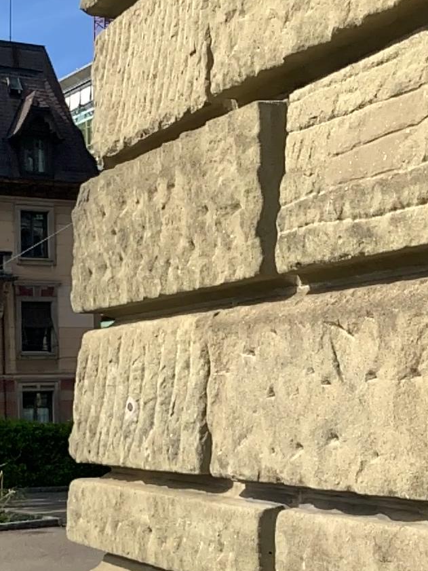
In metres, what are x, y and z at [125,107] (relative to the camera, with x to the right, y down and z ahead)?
(-0.28, -0.56, 3.46)

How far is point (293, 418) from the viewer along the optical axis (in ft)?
8.29

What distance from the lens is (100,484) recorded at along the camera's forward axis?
3.42 m

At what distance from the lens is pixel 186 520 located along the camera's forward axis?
295cm

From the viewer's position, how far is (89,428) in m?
3.45

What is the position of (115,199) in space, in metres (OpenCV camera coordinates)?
(-0.31, -0.27, 3.41)

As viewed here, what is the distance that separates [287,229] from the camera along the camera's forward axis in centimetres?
262

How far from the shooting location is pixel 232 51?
2.87m

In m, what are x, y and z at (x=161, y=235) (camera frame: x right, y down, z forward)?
(-0.15, -0.14, 3.15)

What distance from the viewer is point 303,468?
2474mm

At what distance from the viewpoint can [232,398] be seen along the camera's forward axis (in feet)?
9.03

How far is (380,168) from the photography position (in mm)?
2365
